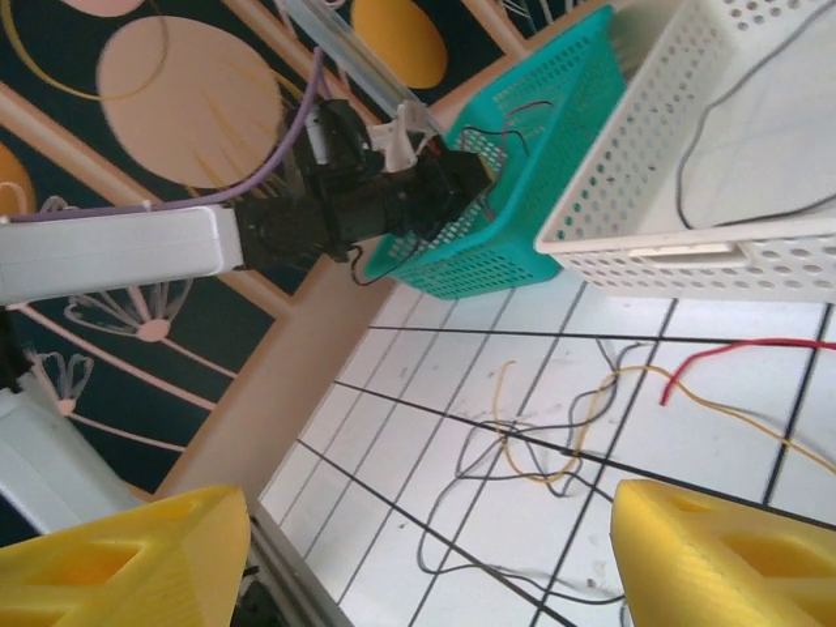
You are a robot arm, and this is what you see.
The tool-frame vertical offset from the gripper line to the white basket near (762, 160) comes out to 0.5 cm up.
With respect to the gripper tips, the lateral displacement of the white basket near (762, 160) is 26.7 cm right.
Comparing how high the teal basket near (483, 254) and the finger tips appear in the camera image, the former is higher.
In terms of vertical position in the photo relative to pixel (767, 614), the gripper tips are further up.
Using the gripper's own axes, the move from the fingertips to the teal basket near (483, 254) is 6.0 cm right, 9.3 cm down and 40.4 cm forward.
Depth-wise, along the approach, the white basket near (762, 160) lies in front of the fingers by 34.8 cm.
